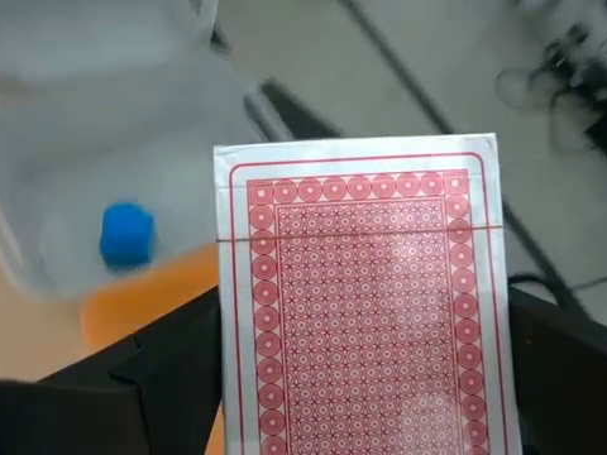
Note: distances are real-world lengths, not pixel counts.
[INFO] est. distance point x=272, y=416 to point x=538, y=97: 230.2cm
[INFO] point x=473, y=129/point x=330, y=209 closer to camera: point x=330, y=209
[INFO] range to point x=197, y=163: 37.5cm
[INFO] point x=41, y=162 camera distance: 32.0cm
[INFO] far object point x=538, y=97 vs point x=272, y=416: point x=538, y=97
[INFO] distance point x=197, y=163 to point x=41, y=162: 11.9cm
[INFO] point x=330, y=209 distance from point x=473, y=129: 185.2cm
